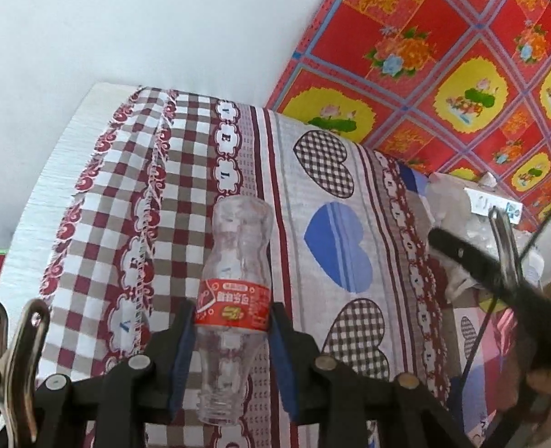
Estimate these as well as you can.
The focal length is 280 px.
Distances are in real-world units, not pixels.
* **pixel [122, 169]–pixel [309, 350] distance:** 18 cm.
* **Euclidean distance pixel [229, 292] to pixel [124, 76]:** 25 cm.
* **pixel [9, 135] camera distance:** 24 cm.
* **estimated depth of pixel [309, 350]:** 9 cm.
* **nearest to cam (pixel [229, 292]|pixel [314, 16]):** Pixel [229, 292].
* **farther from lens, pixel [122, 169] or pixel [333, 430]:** Pixel [122, 169].
